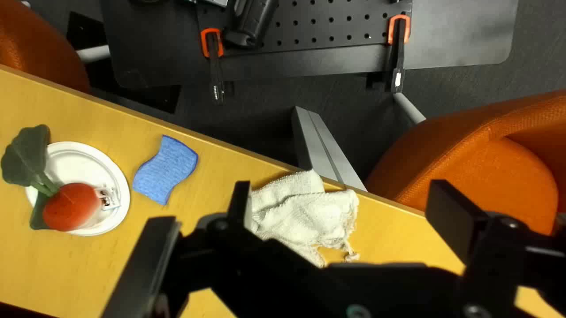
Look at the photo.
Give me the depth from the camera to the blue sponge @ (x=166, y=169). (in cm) 53.6 cm.
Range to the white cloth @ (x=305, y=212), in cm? 54.0 cm.
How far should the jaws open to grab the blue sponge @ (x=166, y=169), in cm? 6.1 cm.
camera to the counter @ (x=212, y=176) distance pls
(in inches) 21.8 in.
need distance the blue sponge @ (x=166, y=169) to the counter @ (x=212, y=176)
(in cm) 7.5 cm.
